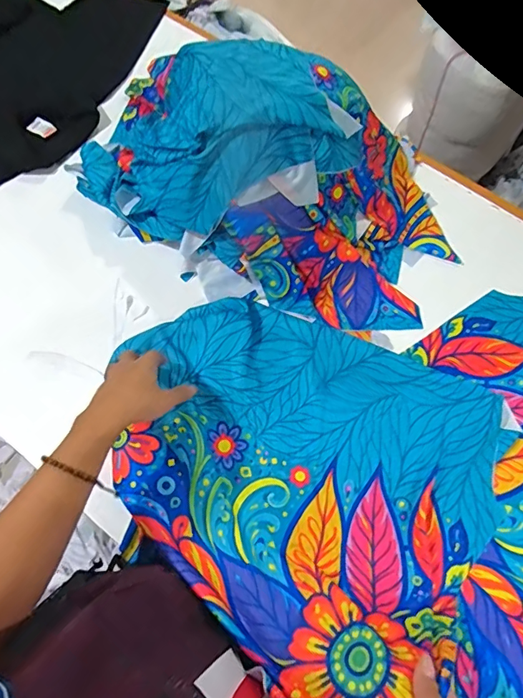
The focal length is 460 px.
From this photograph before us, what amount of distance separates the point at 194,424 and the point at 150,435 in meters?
0.058

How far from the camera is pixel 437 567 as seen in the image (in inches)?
22.15

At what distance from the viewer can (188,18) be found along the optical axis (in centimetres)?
114.7

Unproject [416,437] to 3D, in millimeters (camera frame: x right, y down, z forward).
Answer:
(210, 119, 625)

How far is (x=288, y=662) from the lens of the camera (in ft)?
1.521

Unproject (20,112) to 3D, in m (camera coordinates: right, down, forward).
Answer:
(-0.446, -0.436, 0.855)

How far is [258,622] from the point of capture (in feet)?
1.604

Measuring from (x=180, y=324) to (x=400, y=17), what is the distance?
213.0cm

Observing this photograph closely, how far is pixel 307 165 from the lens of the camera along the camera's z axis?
621 mm

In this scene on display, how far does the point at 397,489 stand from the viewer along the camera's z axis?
59.9 cm

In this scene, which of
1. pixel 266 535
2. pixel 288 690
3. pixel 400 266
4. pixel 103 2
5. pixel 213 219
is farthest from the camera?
pixel 103 2

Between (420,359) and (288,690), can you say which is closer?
(288,690)

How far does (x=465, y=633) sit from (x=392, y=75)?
89.12 inches

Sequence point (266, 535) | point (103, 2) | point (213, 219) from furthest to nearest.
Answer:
point (103, 2)
point (213, 219)
point (266, 535)

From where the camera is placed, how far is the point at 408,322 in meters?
0.695

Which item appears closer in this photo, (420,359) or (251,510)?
(251,510)

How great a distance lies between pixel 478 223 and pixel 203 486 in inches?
24.19

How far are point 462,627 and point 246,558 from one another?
265 millimetres

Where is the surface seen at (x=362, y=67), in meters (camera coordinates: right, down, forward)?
(0.480, -1.332, 2.192)

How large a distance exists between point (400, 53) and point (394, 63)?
0.047 metres

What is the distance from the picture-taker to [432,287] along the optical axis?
0.723 metres

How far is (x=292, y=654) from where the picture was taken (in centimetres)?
46.9

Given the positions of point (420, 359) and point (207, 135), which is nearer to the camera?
point (207, 135)
